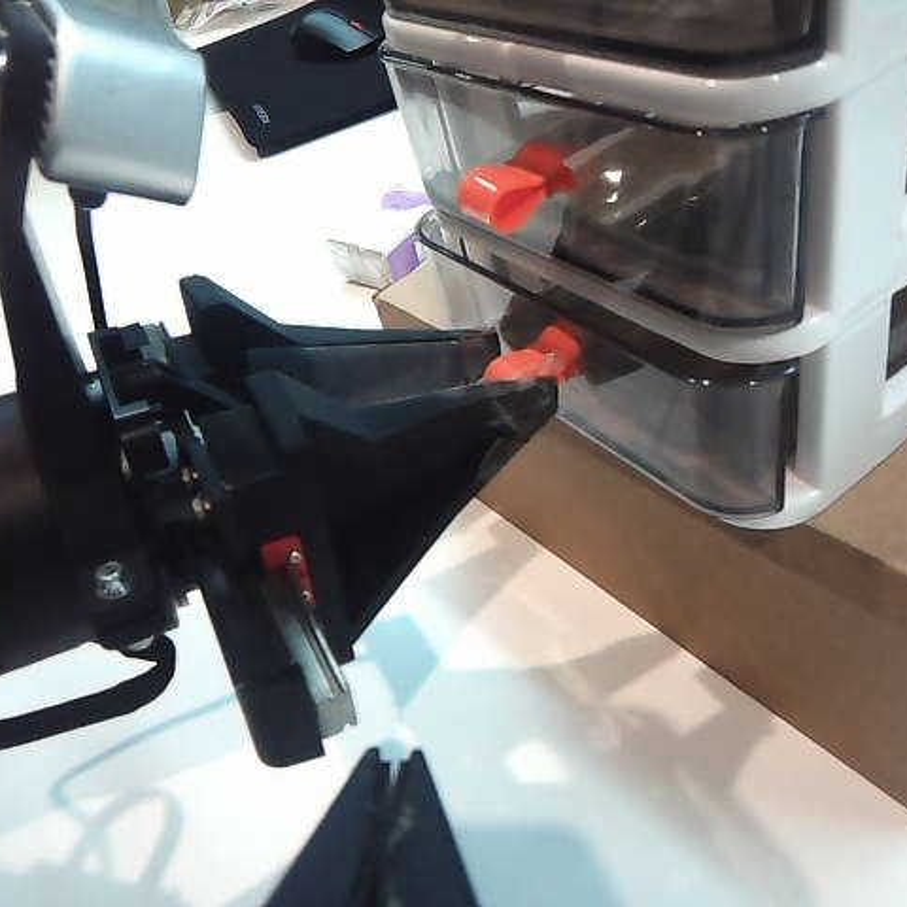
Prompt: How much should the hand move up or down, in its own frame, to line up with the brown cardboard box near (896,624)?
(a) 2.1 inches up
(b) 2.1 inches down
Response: (b) 2.1 inches down

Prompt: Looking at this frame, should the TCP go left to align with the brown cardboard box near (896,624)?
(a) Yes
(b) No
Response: (b) No

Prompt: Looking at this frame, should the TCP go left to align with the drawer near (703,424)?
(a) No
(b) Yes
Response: (a) No

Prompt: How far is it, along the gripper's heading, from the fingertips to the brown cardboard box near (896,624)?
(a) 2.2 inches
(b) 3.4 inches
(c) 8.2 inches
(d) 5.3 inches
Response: (b) 3.4 inches

